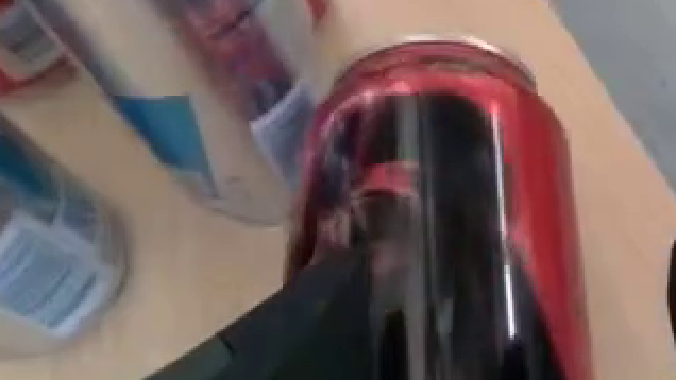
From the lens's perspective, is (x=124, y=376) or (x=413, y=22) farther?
(x=413, y=22)

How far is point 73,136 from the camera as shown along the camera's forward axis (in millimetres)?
248

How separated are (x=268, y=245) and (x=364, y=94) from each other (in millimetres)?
87

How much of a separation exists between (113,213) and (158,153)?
46mm

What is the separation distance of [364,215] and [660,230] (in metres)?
0.101

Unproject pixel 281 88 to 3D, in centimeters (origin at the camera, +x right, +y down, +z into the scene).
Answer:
(-1.3, -2.4, 17.0)

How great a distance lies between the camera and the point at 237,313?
196mm

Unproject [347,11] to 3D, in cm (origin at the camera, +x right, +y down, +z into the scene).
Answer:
(0.4, -6.3, 24.6)

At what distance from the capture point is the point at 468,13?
9.10 inches

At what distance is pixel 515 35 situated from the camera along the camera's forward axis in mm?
222

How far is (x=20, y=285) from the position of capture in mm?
173

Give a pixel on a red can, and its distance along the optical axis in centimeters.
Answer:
[453,257], 10.8 centimeters

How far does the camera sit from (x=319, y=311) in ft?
0.272

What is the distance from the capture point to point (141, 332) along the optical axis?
0.201 meters

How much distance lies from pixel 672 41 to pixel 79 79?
1.346 metres

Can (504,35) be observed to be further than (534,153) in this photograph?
Yes

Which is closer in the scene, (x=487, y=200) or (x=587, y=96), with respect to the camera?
(x=487, y=200)

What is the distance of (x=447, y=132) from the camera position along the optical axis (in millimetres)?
120
